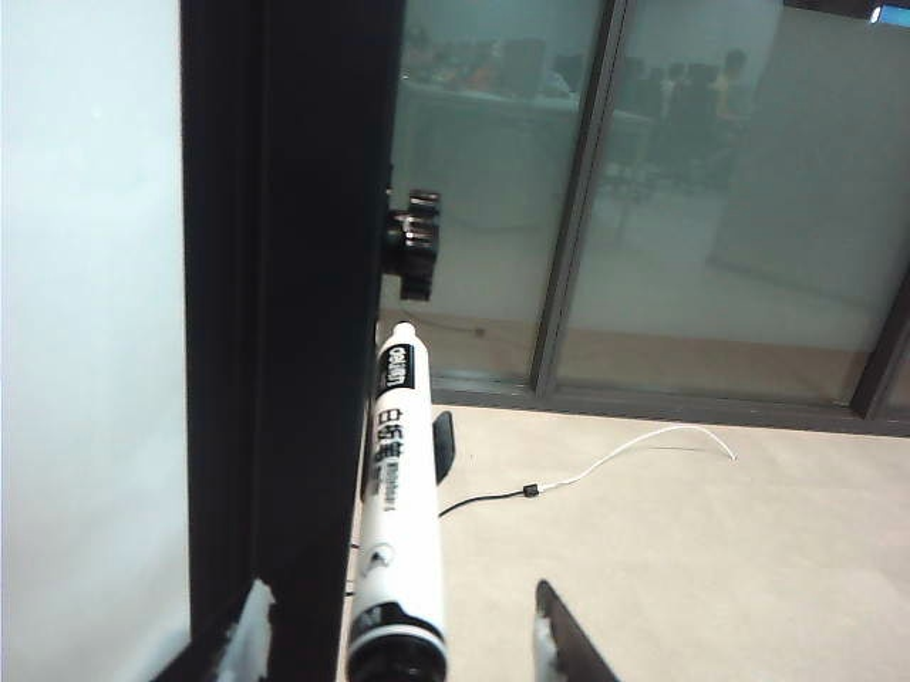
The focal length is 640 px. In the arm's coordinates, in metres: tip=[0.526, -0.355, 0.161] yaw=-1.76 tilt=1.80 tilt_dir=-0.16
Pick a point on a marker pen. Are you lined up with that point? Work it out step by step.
Marker pen: at (398, 485)
Spot straight below the gripper: (400, 607)
Offset right in the picture ≈ -0.004 m
Offset up in the picture ≈ 0.029 m
Picture right, in the arm's axes = (cos(yaw), sin(yaw)) = (cos(-1.76), sin(-1.76)) = (-0.188, -0.982)
Picture up, in the arm's axes = (-sin(yaw), cos(yaw)) = (0.982, -0.188)
Move = offset right · picture right + offset up · picture up = -0.004 · (-0.188, -0.982) + 0.029 · (0.982, -0.188) = (0.029, -0.002) m
Goal = tip + move = (0.526, -0.355) + (0.029, -0.002) = (0.555, -0.357) m
Length of the move = √(0.029² + (-0.002)²) = 0.029 m
Lined up (within 0.02 m)? 0.029 ≥ 0.02, so no
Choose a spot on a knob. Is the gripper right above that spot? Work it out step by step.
Knob: at (413, 242)
Spot straight below the gripper: (400, 607)
Offset right in the picture ≈ -0.008 m, ignoring height (the point only appears right of the landing spot because of the viewpoint)
Offset up in the picture ≈ 0.039 m
Picture right, in the arm's axes = (cos(yaw), sin(yaw)) = (cos(-1.76), sin(-1.76)) = (-0.188, -0.982)
Picture up, in the arm's axes = (-sin(yaw), cos(yaw)) = (0.982, -0.188)
Move = offset right · picture right + offset up · picture up = -0.008 · (-0.188, -0.982) + 0.039 · (0.982, -0.188) = (0.040, 0.001) m
Goal = tip + move = (0.526, -0.355) + (0.040, 0.001) = (0.566, -0.354) m
Length of the move = √(0.040² + 0.001²) = 0.040 m
Lined up (within 0.02 m)? 0.040 ≥ 0.02, so no
